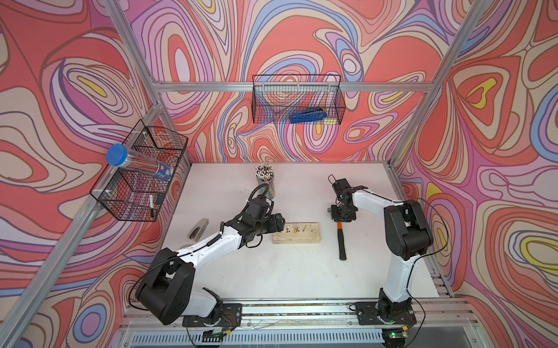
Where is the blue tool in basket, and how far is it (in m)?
(318, 114), 0.879 m
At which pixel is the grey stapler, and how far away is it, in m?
(196, 231), 0.926 m
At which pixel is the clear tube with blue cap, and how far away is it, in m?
(119, 154), 0.626 m
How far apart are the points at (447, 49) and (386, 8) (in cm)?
29.7
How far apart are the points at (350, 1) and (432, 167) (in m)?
0.73
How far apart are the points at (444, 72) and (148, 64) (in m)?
1.18
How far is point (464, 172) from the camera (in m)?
0.76
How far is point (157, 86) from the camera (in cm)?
89.3
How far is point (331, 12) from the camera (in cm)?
74.9
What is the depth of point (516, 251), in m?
0.61
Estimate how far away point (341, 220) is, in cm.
89.7
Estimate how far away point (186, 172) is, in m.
1.23
